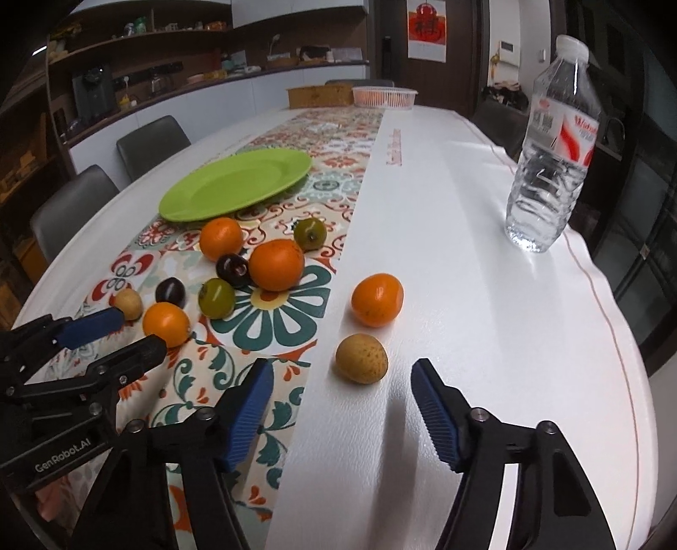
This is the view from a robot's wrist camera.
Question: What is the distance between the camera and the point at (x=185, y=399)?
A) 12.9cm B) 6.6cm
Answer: A) 12.9cm

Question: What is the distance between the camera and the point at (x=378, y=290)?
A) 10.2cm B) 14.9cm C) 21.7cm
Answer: B) 14.9cm

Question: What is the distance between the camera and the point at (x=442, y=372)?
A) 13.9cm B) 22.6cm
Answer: A) 13.9cm

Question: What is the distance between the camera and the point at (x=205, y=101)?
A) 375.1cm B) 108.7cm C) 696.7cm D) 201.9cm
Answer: B) 108.7cm

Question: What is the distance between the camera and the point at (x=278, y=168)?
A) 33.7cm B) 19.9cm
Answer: A) 33.7cm

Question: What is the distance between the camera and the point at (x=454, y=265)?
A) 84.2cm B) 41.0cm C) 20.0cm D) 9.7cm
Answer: C) 20.0cm

